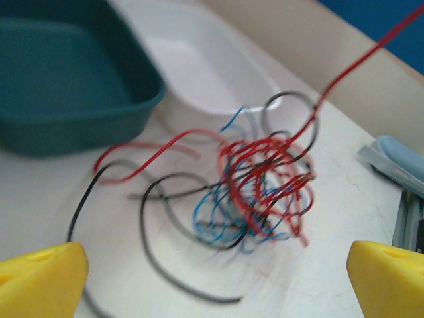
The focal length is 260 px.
Which object has the greater depth, the teal tray seen at (x=66, y=86) or the spot at (x=200, y=224)? Answer: The teal tray seen at (x=66, y=86)
i need the depth for the spot at (x=319, y=24) Answer: 0.568m
How far away from the viewer does the spot at (x=4, y=197) sit? Answer: 0.205m
How far does the camera sit from the spot at (x=33, y=110)? Answer: 0.260m
